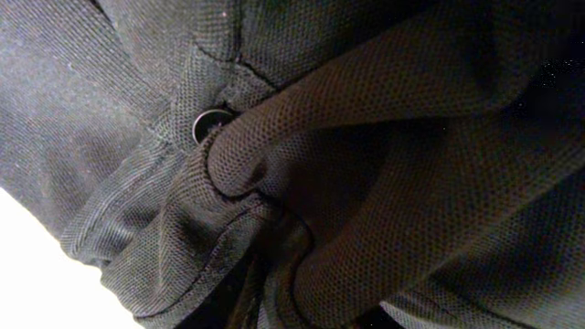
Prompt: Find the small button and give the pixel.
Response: (212, 123)

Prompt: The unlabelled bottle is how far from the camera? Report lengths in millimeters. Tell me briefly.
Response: There isn't an unlabelled bottle in this view.

